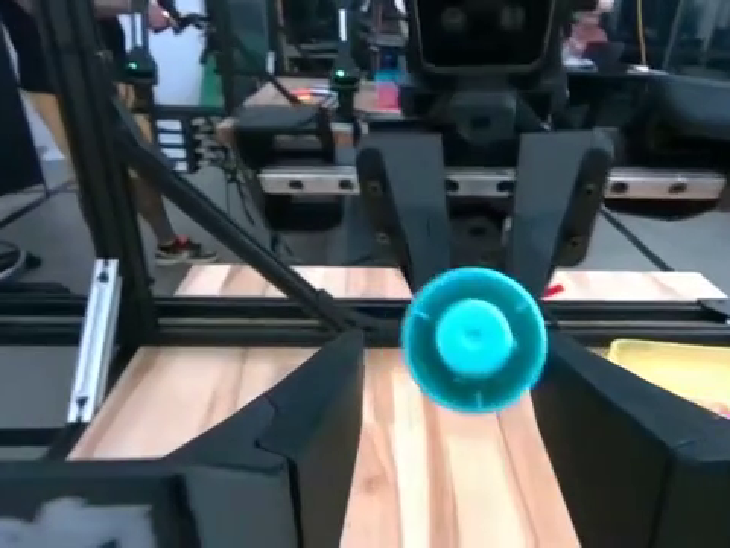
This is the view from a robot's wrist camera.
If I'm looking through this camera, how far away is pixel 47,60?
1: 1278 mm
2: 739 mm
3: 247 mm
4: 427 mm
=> 4
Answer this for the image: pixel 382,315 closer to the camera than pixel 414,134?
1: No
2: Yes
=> 1
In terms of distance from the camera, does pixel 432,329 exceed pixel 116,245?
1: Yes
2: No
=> 2
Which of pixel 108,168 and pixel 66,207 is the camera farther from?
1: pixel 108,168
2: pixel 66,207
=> 2
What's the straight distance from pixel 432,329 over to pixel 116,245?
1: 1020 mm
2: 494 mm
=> 2
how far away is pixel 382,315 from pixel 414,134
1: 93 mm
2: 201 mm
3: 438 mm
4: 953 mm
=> 3
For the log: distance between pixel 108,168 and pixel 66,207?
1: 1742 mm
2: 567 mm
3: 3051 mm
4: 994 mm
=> 3
